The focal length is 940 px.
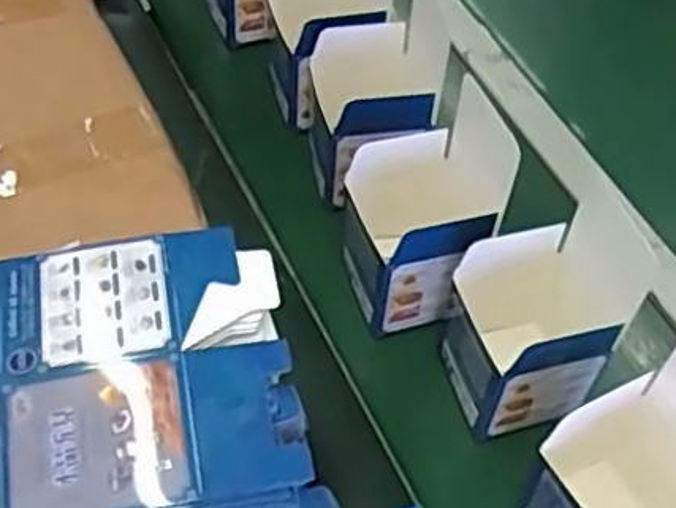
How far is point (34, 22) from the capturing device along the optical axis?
743mm

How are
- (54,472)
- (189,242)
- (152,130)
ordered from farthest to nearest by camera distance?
1. (152,130)
2. (189,242)
3. (54,472)

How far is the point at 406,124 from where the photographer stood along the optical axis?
69.5 cm

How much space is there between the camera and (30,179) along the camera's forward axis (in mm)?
648

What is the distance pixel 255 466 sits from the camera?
1.566 feet

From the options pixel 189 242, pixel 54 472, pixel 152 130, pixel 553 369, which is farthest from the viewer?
pixel 152 130

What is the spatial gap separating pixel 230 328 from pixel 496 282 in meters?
0.253

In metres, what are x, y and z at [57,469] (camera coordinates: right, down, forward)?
(-0.136, 0.104, 0.471)

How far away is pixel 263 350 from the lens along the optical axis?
1.681 ft

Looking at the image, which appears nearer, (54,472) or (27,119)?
(54,472)

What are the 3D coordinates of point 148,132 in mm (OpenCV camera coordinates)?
(-133, -86, 667)

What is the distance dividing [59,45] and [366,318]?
0.317 metres

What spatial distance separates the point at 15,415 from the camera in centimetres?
48.6

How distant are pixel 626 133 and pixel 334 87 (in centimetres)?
37.7

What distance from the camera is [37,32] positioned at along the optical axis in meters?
0.740

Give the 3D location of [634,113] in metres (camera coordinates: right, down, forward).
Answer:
(0.316, -0.150, 0.983)

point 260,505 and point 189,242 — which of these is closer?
point 260,505

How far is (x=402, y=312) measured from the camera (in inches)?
27.00

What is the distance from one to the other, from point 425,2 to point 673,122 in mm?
353

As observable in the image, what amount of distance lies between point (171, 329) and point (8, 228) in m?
0.171

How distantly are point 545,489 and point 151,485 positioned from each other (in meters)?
0.242

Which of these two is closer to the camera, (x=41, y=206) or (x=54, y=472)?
(x=54, y=472)

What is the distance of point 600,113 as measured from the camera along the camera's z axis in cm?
101.6
